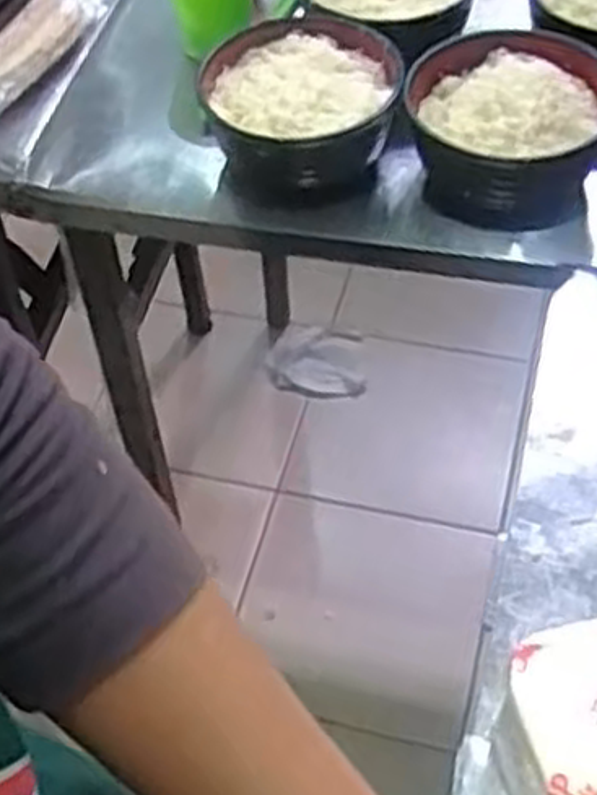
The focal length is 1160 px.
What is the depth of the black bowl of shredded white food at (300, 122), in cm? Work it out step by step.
Edge pixels: (197, 92), (400, 92)
Physical size: about 14.7 cm
Apparent size = 400 - 197 = 203 px
Distance = focal length * physical size / apparent size = 1160 * 14.7 / 203 = 84.0 cm
